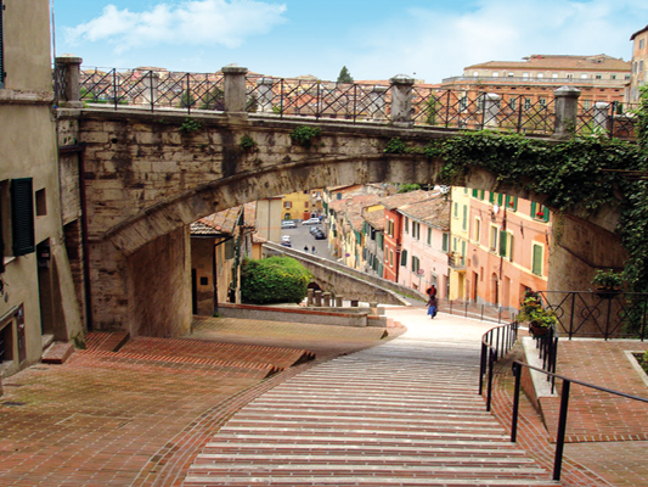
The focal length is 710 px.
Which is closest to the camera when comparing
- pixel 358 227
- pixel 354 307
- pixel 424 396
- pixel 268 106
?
pixel 424 396

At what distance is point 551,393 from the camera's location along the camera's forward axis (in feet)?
25.8

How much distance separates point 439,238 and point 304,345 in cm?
2535

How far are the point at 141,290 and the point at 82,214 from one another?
2.27 metres

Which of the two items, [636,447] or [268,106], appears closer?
[636,447]

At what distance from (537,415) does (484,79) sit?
63705 mm

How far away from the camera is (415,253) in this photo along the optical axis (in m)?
43.7

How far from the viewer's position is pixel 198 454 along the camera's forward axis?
5.80 meters

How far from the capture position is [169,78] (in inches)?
521

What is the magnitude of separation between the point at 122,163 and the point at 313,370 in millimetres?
5355

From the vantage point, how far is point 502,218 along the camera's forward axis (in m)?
31.5

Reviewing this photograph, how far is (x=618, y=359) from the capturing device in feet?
31.7

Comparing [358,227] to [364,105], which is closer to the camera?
[364,105]

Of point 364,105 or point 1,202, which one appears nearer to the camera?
point 1,202

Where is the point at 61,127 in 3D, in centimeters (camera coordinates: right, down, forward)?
(-441, -195, 1206)

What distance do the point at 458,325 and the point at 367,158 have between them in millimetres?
12928

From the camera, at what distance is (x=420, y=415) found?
7.38 metres

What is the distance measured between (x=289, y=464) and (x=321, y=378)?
4422 millimetres

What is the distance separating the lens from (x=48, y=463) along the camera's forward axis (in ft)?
18.6

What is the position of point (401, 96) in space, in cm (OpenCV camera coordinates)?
(141, -266, 1276)

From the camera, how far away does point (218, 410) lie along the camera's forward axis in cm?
750

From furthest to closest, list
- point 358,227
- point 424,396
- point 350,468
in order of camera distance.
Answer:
point 358,227, point 424,396, point 350,468

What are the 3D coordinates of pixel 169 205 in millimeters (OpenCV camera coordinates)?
(-2822, -701, 13049)
